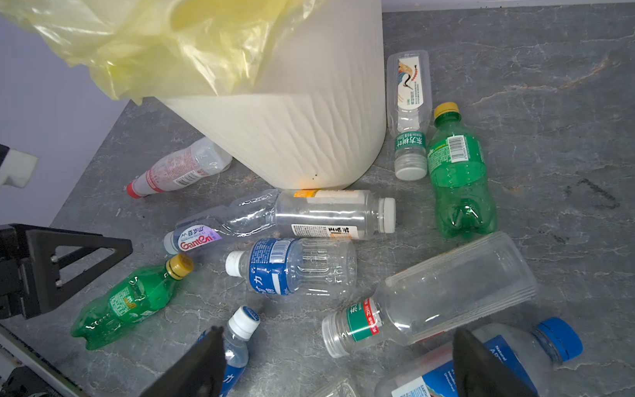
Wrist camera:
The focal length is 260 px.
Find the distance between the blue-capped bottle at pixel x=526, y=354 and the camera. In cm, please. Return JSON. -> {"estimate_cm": 20.2}
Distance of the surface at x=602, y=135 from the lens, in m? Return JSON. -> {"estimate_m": 0.287}
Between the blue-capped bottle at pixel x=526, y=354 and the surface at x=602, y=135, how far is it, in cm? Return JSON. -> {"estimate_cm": 27.0}
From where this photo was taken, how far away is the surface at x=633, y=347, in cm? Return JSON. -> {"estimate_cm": 21.9}
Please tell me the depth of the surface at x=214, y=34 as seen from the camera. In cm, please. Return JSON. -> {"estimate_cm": 14.1}
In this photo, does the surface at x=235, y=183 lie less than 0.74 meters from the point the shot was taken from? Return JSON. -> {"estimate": true}
